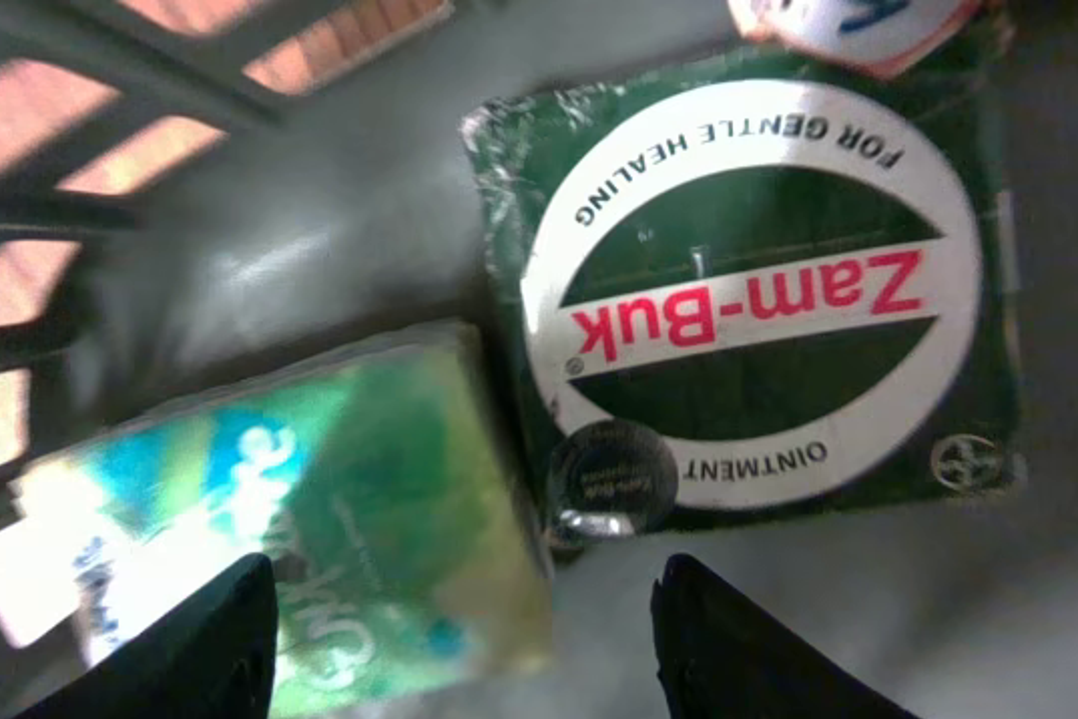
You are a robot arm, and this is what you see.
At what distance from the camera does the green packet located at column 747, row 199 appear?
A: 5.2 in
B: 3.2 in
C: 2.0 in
B

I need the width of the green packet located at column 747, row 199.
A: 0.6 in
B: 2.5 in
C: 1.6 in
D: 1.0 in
B

